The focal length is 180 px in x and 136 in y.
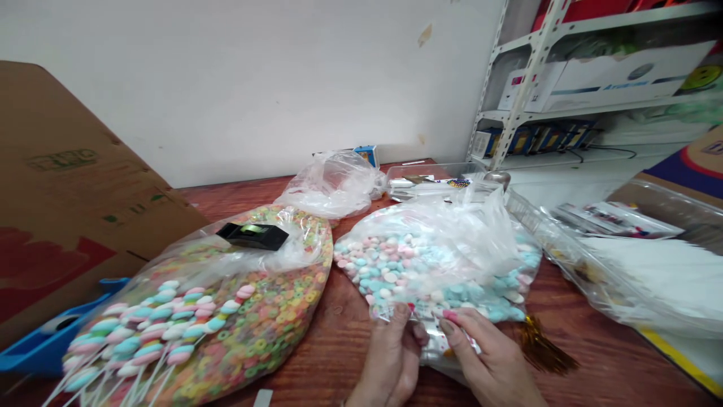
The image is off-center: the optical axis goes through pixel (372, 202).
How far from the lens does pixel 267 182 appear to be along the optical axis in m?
1.09

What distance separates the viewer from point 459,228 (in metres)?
0.40

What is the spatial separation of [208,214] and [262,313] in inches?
30.02

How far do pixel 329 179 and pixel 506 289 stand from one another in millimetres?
658

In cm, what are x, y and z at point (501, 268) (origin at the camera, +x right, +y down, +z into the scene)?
(21.9, 14.8, 30.1)

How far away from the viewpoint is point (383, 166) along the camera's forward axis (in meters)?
1.15

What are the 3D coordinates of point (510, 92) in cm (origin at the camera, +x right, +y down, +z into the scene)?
(61.6, -65.7, 79.3)

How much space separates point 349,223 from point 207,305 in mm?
430

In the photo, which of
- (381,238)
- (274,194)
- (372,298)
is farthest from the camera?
(274,194)

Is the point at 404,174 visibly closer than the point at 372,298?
No

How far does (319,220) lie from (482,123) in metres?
1.10

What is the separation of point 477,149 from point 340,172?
864mm

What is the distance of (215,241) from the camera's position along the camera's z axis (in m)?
0.48

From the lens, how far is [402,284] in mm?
378

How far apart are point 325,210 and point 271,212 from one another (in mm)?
213

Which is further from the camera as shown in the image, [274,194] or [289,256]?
[274,194]

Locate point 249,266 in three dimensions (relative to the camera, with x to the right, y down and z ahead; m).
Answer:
(-0.270, 0.185, 0.390)

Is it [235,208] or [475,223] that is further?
[235,208]

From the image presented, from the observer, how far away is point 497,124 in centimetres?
97.4

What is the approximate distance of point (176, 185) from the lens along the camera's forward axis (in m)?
1.12

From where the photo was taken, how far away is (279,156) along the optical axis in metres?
1.10

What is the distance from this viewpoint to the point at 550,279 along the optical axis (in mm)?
393

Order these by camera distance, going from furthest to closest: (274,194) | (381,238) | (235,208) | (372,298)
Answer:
1. (274,194)
2. (235,208)
3. (381,238)
4. (372,298)
